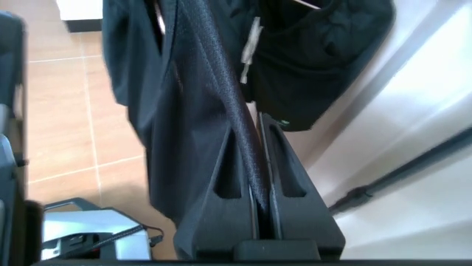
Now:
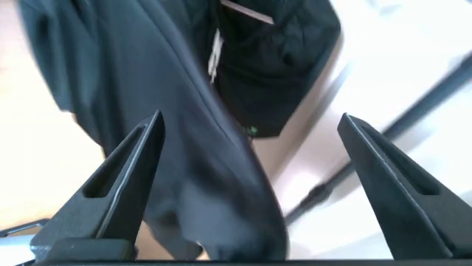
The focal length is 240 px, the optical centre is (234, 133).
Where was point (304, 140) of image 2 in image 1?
[337, 135]
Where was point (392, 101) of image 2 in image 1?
[447, 99]
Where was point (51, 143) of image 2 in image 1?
[80, 124]
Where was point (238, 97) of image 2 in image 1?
[272, 87]
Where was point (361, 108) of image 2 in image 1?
[408, 105]
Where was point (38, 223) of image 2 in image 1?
[71, 201]
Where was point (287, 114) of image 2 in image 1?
[323, 107]
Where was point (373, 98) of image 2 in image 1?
[423, 95]
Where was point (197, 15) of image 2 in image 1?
[235, 0]
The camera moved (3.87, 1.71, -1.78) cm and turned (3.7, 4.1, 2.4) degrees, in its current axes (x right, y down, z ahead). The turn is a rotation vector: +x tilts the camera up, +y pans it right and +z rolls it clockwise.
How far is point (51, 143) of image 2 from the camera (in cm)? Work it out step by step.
In image 1: (80, 124)
Lens distortion: small
Without the rotation = (80, 124) rotated by (-3.7, -4.1, -2.4) degrees = (55, 147)
Shift in x = 55 - 51 = 4 px, too small to triangulate
Depth by eye ≈ 123.5 cm
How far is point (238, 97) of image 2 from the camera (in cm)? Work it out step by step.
In image 1: (272, 87)
Lens distortion: small
Without the rotation = (272, 87) rotated by (-3.7, -4.1, -2.4) degrees = (253, 102)
Shift in x = 253 - 238 = 15 px
Pixels from centre = 253 - 234 = 19 px
Depth = (focal length × move right - pixels from centre × move ahead) / shift = (240 × 3.87 - 19 × (-1.78)) / 15 = (928.8 - (-33.82)) / 15 = 962.62 / 15 = 64.2 cm
